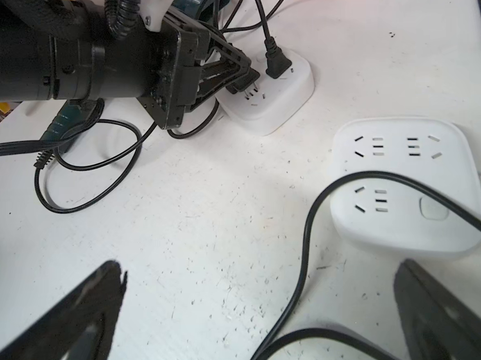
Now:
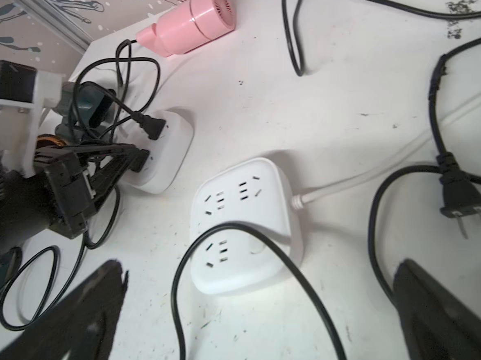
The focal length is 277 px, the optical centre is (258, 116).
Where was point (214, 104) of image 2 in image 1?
[352, 46]
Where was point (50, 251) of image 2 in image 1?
[128, 130]
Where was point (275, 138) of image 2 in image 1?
[440, 107]
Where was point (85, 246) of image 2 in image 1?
[169, 135]
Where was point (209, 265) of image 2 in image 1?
[359, 209]
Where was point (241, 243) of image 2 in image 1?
[408, 201]
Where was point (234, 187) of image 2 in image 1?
[399, 139]
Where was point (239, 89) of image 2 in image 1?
[390, 41]
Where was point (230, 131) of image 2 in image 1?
[373, 81]
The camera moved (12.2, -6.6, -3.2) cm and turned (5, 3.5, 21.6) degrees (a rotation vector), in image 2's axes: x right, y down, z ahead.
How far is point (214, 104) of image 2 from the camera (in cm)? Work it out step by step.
Same point in image 1: (352, 46)
Lens distortion: small
Corrected for the turn = (352, 46) rotated by (-5, -3.5, -21.6) degrees = (305, 46)
Shift in x = 305 - 214 = 91 px
Pixels from centre = 305 - 258 = 47 px
Depth = (focal length · move right - pixels from centre · move ahead) / shift = (277 · 12.2 - 47 · (-3.2)) / 91 = (3379.4 - (-150.4)) / 91 = 3529.8 / 91 = 38.8 cm
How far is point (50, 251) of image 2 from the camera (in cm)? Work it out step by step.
Same point in image 1: (128, 130)
Lens distortion: small, but non-square pixels can throw off triangulation
Depth by eye ≈ 39.4 cm
